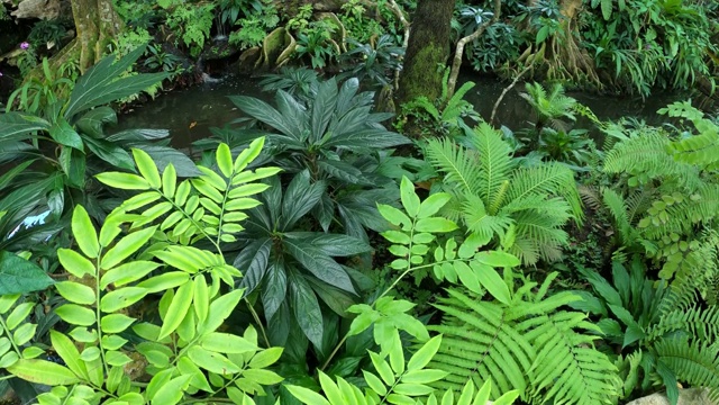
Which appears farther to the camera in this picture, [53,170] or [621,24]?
[621,24]

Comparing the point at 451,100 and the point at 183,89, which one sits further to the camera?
the point at 183,89

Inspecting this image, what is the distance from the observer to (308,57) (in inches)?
272

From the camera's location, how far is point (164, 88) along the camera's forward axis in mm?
6410

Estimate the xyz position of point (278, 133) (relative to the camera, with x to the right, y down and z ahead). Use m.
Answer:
(-0.40, -0.34, 2.34)

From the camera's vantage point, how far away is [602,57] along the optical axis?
718 centimetres

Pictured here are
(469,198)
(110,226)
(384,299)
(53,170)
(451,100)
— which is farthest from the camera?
(451,100)

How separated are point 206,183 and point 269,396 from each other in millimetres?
729

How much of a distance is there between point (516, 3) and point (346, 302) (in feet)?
24.1

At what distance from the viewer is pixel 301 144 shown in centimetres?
208

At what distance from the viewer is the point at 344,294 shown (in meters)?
1.81

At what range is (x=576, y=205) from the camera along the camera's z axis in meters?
2.51

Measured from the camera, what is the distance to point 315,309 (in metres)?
1.67

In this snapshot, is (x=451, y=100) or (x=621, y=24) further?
(x=621, y=24)

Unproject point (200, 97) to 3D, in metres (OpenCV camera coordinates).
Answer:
(-2.14, -1.41, 6.42)

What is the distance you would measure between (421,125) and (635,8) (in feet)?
18.8

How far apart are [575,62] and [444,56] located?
14.4 feet

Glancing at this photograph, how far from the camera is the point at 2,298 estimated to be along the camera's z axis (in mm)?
1031

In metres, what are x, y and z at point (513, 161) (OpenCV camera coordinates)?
(0.94, -0.25, 2.90)

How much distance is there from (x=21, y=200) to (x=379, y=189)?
1.32 meters

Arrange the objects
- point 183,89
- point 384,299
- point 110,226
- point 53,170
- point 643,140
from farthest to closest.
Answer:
point 183,89, point 643,140, point 53,170, point 384,299, point 110,226

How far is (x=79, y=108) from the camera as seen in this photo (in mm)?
1567

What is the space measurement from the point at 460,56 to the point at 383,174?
6.39 feet
